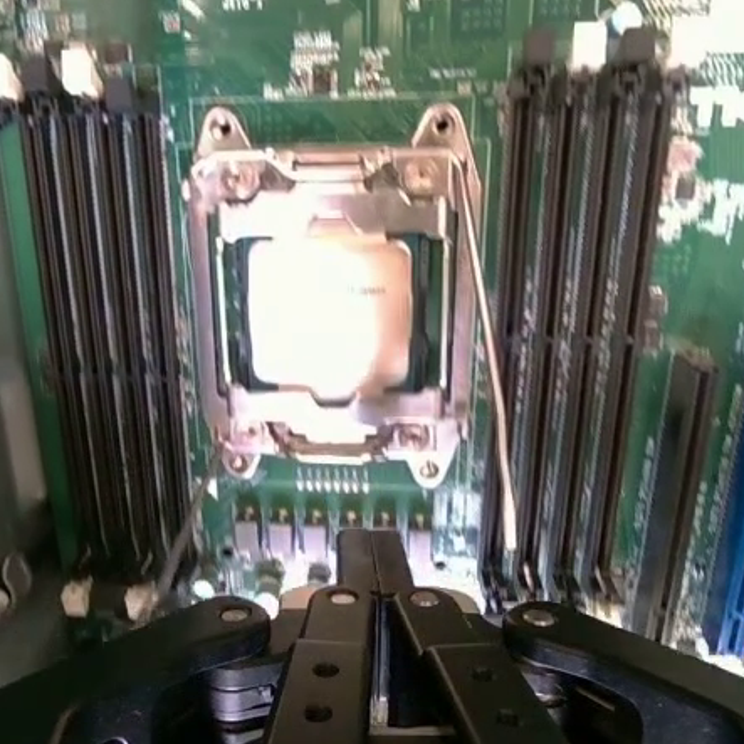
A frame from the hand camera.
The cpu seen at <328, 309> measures 4.4 cm across.
